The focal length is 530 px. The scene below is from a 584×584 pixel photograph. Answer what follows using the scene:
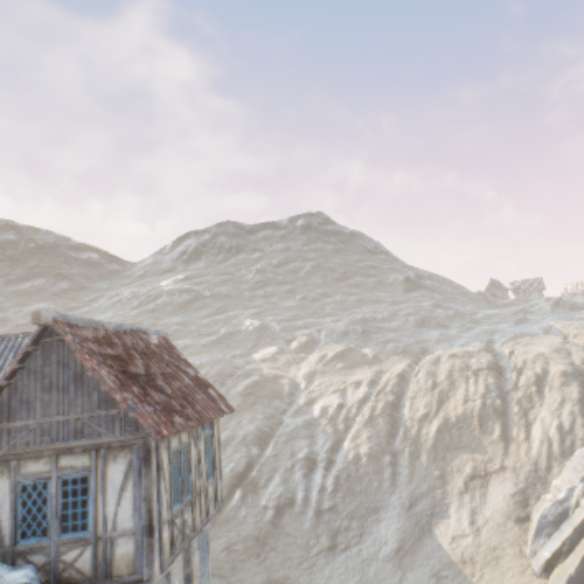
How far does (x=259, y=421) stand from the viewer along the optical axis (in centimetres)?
4875

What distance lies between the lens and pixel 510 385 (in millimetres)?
45760

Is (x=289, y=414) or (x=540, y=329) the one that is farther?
(x=540, y=329)

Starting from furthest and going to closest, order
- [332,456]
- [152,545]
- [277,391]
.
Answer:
[277,391] → [332,456] → [152,545]

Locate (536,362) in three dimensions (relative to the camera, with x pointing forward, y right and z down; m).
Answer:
(46.29, 22.81, 6.64)

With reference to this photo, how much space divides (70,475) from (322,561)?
23457 millimetres

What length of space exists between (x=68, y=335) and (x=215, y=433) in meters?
7.11

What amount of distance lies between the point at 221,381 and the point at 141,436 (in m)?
46.4

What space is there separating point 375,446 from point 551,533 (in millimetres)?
15469

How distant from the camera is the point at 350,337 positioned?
2688 inches

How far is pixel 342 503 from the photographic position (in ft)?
120

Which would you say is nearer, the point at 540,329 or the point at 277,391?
the point at 277,391

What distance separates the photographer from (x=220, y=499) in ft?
61.2

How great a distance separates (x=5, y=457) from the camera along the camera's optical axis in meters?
13.5

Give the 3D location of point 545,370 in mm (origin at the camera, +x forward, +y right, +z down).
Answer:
(44173, 22531, 7087)

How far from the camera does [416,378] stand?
167ft

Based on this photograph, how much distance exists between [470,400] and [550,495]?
1341 cm

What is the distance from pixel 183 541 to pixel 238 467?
1122 inches

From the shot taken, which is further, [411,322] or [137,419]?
[411,322]

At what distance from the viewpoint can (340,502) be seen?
121 ft

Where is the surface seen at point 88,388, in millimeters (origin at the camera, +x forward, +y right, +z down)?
(13357, -4518, 2195)

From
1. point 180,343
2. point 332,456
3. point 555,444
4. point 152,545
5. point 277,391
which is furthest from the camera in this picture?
point 180,343

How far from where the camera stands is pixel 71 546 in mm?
13038
